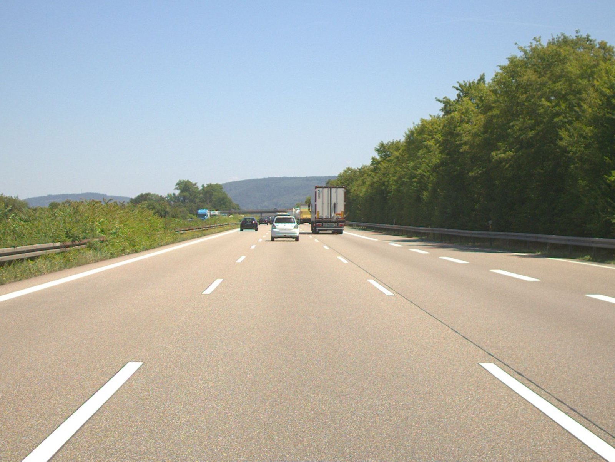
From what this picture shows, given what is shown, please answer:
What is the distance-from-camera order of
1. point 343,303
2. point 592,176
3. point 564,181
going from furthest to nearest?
point 564,181 > point 592,176 > point 343,303

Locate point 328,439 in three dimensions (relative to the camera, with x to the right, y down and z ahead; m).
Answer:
(0.14, 1.42, 9.02)

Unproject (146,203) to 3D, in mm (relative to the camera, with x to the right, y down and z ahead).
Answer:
(-8381, -1406, 68541)

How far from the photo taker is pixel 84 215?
45040 millimetres

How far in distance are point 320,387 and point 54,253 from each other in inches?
1000

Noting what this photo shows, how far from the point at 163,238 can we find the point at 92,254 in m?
19.7

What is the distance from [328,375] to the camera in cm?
1262

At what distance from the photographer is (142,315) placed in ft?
64.6

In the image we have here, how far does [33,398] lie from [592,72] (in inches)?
1872

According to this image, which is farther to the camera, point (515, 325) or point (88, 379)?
point (515, 325)

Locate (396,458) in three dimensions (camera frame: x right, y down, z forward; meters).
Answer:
(0.56, 1.42, 8.30)

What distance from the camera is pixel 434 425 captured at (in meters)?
9.77

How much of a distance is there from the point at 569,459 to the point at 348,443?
4.81ft

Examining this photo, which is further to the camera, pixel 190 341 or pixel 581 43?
pixel 581 43

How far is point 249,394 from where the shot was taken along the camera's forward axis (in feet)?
37.0

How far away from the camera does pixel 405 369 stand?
13.1 metres

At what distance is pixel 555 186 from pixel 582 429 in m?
54.6

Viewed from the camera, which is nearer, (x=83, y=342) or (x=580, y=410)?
(x=580, y=410)

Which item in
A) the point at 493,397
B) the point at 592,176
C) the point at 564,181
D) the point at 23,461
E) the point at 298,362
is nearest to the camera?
the point at 23,461

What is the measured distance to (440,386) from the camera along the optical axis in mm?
11889

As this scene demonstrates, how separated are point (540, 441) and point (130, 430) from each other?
114 inches

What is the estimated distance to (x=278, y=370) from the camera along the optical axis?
13.0m

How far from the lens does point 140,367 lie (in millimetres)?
13225
